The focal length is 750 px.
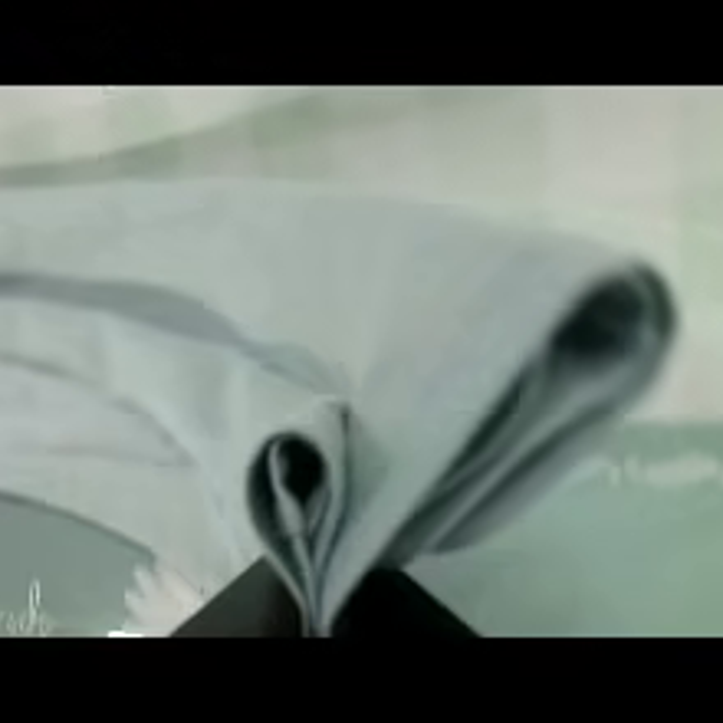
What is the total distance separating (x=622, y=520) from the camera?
0.280m

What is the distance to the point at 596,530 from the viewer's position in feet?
0.938

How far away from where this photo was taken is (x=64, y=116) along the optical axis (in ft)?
1.234

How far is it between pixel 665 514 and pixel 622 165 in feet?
0.397

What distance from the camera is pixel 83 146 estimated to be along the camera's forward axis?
37.3cm

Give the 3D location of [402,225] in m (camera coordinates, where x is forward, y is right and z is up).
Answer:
(0.306, 0.016, 0.054)

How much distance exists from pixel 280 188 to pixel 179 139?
5.9 cm

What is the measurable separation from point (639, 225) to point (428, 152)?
0.080 meters

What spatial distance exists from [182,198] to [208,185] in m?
0.017

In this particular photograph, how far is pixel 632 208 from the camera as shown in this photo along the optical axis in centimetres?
25.9

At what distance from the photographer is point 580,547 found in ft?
0.950

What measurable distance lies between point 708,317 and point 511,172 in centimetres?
8.2

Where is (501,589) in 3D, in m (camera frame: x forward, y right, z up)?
(0.306, 0.057, -0.093)

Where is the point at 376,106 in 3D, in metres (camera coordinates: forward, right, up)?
(0.296, 0.005, 0.098)

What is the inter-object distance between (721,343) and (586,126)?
0.084 metres

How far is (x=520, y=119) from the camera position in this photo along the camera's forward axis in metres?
0.271

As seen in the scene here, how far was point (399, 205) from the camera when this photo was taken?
0.303m

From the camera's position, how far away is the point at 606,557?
28.5cm
